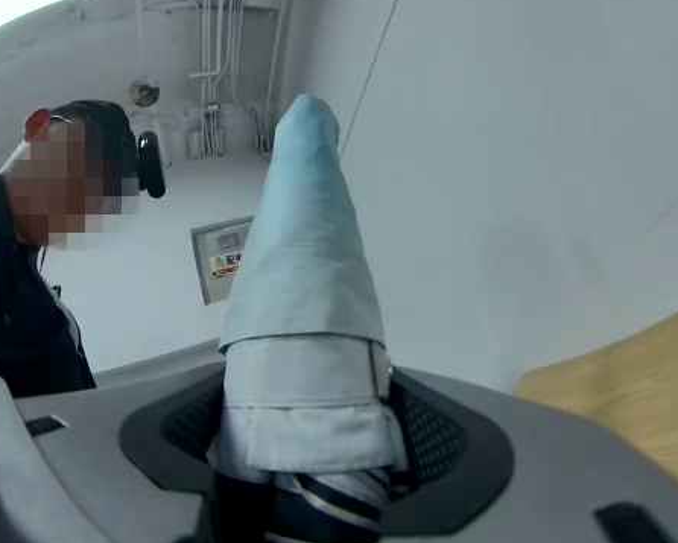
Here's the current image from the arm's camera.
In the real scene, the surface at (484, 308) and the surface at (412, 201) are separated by 53.4 cm, point to point.
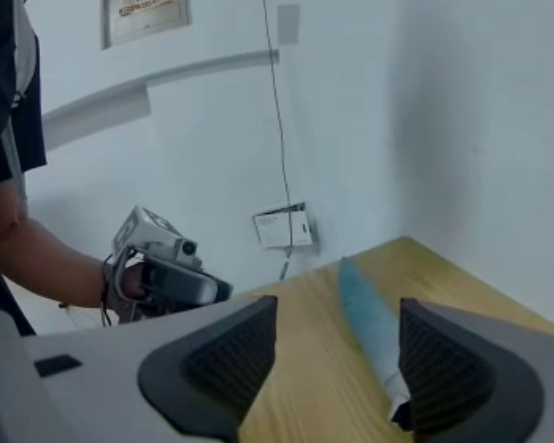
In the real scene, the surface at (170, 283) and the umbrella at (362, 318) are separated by 26.7 cm, point to point.
